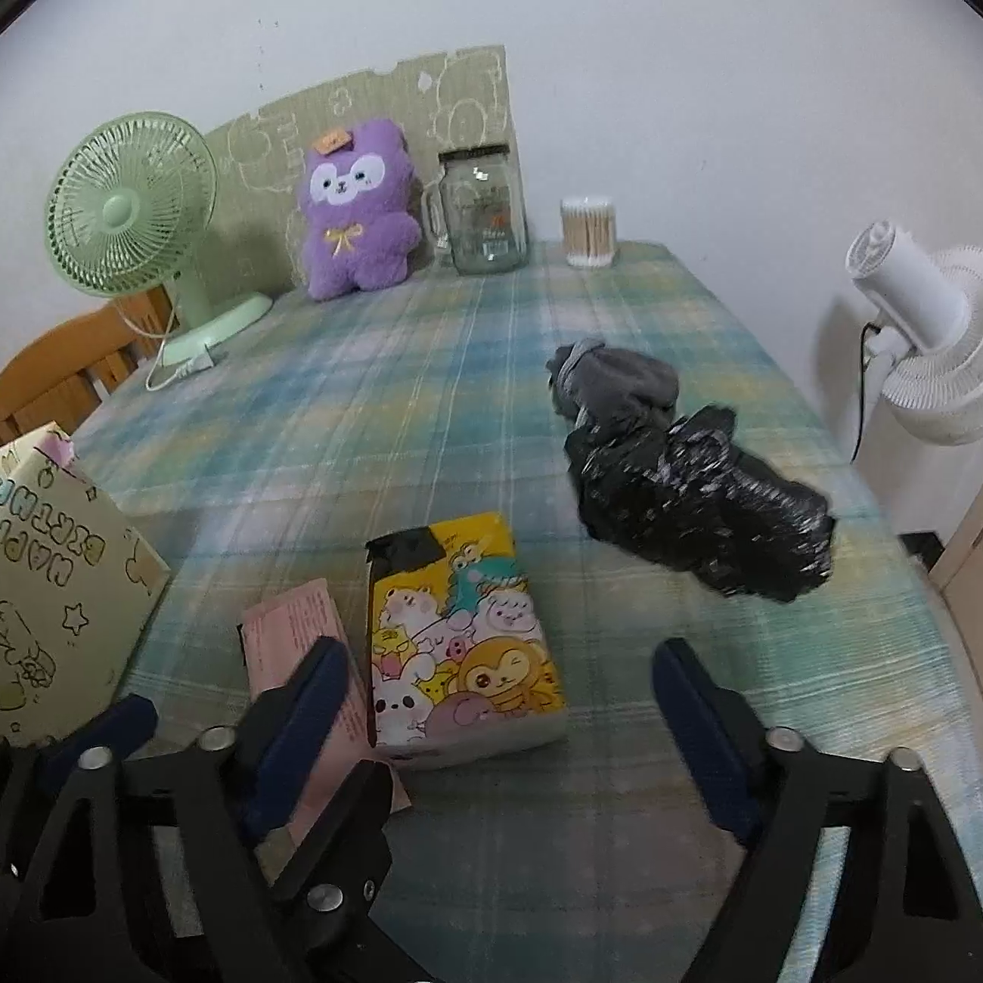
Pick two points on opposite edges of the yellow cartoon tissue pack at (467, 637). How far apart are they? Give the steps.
Real span ~ 4.9 cm
Edge pixels: (368, 660), (539, 622)
Apparent span = sqrt((539 - 368)**2 + (660 - 622)**2) = 175 px
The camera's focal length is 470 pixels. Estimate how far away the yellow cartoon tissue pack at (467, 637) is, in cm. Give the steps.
Distance from the camera = focal length * real span / apparent span = 470 * 4.9 / 175 = 13.2 cm
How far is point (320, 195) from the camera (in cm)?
39.3
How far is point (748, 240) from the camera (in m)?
0.463
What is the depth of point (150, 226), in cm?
30.2
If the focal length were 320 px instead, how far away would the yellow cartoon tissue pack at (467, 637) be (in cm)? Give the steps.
Distance from the camera = focal length * real span / apparent span = 320 * 4.9 / 175 = 9.0 cm
